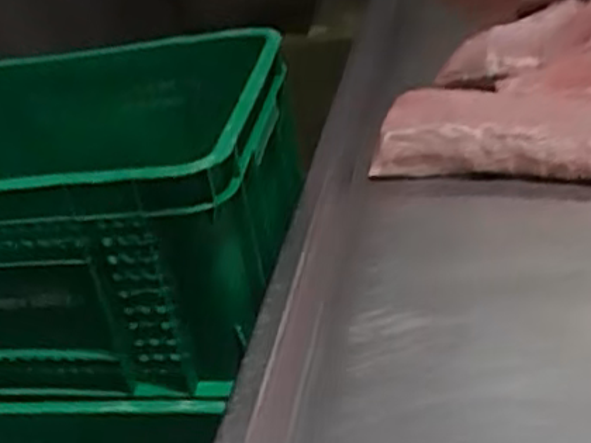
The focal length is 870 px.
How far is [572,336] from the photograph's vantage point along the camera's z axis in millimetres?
802

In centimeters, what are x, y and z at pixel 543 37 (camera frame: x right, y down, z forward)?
(42.1, -31.4, 153.9)

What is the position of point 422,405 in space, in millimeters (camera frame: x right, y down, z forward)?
(106, 154, 735)

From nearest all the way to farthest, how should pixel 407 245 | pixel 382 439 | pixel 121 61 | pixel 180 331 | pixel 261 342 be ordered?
1. pixel 382 439
2. pixel 261 342
3. pixel 180 331
4. pixel 407 245
5. pixel 121 61

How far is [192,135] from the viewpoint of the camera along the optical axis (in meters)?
1.247

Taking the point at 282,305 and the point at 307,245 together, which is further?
the point at 307,245

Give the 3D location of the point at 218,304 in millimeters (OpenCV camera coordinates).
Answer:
(-76, 82, 853)

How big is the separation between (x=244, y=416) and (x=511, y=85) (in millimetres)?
859

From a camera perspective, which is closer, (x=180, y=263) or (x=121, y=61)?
(x=180, y=263)

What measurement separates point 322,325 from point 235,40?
480 mm

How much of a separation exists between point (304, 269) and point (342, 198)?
27.4 cm

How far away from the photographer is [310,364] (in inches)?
30.62

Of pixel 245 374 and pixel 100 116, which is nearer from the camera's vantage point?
pixel 245 374

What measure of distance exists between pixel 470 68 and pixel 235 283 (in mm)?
869

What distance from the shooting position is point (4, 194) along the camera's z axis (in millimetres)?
799

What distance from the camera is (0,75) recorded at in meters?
1.132

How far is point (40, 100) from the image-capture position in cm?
119.7

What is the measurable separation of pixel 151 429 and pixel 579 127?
2.235 ft

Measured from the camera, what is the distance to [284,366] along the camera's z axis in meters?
0.774

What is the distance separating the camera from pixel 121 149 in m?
1.252

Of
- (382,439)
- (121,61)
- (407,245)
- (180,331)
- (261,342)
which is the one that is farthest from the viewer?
(121,61)

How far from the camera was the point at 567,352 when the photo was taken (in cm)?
78.2

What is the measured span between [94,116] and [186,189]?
0.501m
